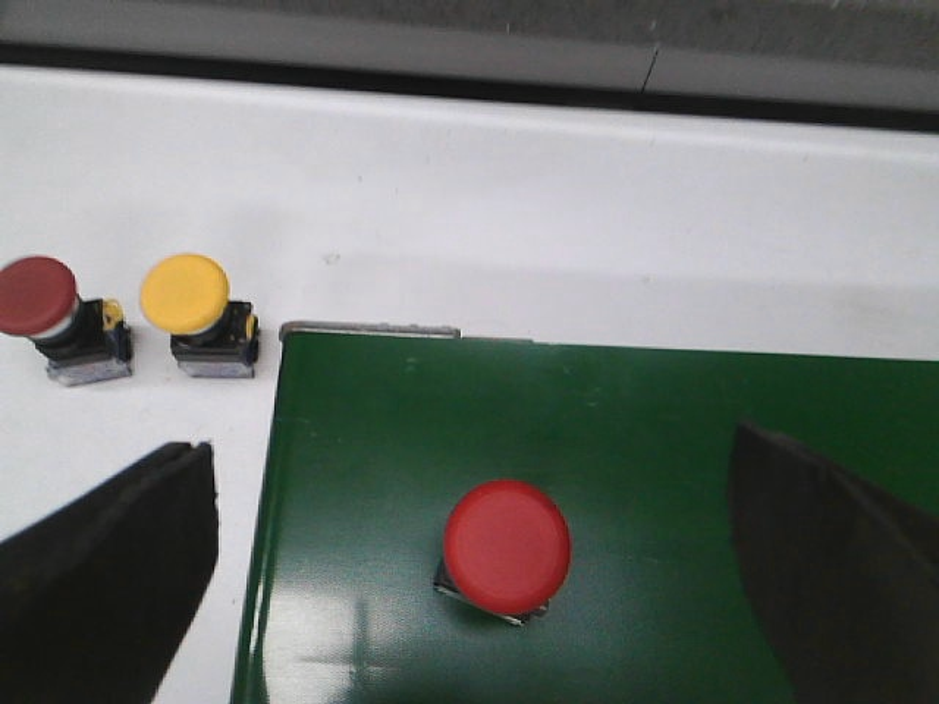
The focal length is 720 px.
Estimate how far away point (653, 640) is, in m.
0.272
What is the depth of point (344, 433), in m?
0.300
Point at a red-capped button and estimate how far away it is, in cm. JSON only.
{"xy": [37, 285], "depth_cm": 31.1}
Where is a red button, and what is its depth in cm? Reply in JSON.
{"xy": [506, 539], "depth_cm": 21.7}
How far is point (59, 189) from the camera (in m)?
0.419
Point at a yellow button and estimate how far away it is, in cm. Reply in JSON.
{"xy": [184, 292], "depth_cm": 31.3}
